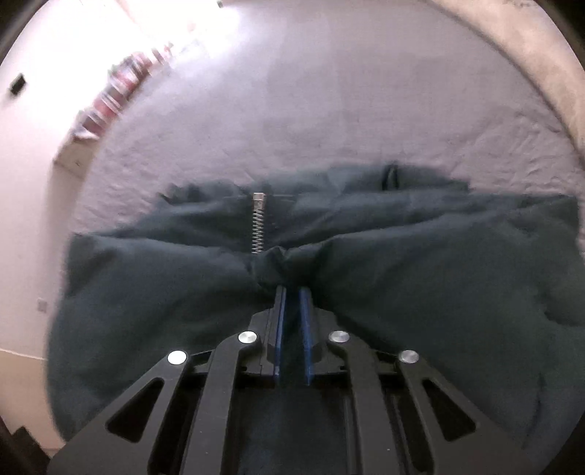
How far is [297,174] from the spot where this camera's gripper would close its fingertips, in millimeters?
115

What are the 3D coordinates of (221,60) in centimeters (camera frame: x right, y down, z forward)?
(-14.9, -39.2, 35.8)

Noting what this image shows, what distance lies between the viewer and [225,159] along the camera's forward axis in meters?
0.23

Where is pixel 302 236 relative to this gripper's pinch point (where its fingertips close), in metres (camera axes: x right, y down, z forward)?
(0.006, -0.039, 0.009)

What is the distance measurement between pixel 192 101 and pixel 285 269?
0.37m

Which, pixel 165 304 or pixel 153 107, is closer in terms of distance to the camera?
pixel 165 304

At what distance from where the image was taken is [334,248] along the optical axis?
114 mm

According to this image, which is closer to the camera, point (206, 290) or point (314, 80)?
point (206, 290)

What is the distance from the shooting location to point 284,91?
248 mm

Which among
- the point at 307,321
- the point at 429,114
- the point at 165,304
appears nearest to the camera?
the point at 307,321

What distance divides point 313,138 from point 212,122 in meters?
0.15

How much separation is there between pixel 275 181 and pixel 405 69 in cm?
24.6

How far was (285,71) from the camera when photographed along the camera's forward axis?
266 mm

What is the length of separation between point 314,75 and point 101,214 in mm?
419

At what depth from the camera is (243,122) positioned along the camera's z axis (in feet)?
0.81

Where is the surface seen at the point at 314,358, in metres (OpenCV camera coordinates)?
(0.008, 0.041, 0.071)

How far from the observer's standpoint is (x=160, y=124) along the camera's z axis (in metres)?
0.33

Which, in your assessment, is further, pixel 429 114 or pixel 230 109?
pixel 230 109

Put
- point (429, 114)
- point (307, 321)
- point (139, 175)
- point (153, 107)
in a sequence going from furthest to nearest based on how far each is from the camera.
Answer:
point (153, 107)
point (139, 175)
point (429, 114)
point (307, 321)

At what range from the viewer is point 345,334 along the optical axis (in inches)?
3.12

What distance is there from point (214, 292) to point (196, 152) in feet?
0.68

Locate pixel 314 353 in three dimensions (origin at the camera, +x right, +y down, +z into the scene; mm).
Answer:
(8, 40, 73)

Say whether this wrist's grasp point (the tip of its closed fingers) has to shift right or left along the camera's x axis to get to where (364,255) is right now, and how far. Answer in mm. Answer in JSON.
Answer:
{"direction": "right", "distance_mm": 36}

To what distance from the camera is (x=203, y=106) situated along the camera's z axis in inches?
11.66

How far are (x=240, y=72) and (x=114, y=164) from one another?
31.6cm

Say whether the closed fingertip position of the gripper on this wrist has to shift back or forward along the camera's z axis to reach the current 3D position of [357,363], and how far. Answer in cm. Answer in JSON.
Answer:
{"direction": "back", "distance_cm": 6.6}

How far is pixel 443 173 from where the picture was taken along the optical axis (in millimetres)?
158
